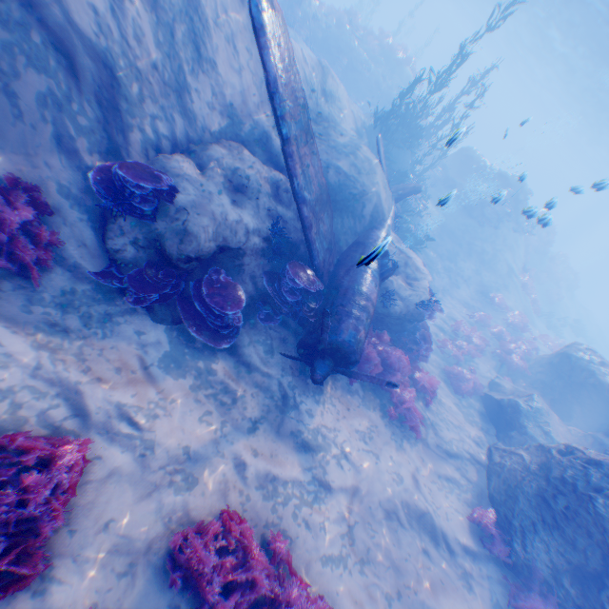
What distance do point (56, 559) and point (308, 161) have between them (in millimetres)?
7871

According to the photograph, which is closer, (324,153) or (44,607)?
(44,607)

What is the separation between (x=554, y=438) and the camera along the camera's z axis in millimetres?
10195

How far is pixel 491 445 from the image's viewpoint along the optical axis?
1027cm

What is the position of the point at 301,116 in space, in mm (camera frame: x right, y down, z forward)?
(-75, -4231, 6855)

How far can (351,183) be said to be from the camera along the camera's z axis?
9.88 meters

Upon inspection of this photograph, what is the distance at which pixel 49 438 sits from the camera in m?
3.84

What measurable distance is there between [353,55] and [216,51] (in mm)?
20724

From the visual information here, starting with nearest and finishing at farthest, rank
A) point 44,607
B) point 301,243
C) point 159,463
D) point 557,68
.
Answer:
point 44,607
point 159,463
point 301,243
point 557,68

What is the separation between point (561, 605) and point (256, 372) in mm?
8704

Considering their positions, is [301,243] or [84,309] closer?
[84,309]

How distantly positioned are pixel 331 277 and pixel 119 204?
17.5ft

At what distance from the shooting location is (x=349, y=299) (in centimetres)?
772

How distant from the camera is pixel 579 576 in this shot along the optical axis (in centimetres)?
687

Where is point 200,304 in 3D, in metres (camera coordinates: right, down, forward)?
(-2.01, 0.01, 5.87)

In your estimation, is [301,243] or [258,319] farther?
[301,243]

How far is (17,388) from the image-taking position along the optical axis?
3.92 meters

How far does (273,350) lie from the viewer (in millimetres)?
7207

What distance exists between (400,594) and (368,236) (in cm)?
891

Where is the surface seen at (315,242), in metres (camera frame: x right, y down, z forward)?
(0.27, -1.55, 7.57)

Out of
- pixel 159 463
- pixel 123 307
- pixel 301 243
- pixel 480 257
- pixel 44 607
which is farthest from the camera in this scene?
pixel 480 257

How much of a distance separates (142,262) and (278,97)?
155 inches

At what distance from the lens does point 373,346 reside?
9578mm
